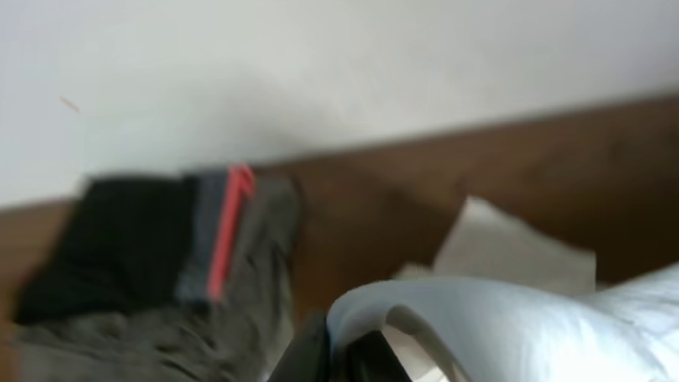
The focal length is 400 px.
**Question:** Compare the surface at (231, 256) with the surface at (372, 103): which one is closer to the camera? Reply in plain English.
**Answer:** Closer: the surface at (231, 256)

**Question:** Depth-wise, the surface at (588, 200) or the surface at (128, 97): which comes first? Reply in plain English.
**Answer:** The surface at (128, 97) is closest.

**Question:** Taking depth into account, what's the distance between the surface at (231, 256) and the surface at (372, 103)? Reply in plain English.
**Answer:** Straight line: 27.4cm.

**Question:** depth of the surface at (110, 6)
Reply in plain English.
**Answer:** I'd say 37.8cm.

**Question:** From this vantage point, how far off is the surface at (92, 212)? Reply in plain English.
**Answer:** Somewhere near 48.9cm.

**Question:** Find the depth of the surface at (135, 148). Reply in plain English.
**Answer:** 54.1cm from the camera.

